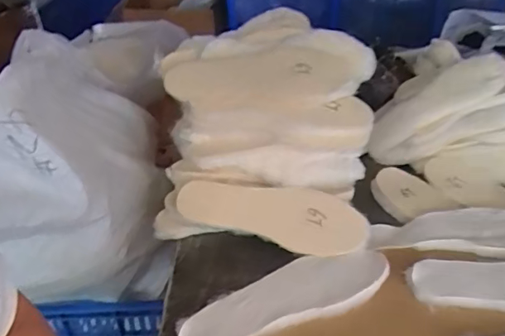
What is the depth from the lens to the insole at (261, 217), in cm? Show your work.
Edges: (175, 203), (369, 231)
Real size parallel to the image plane: about 29.5 cm
Apparent size = sqrt((369 - 175)^2 + (231 - 203)^2) = 196 px
Focal length: about 490 px
Depth = focal length * real size / apparent size = 490 * 29.5 / 196 = 73.8 cm
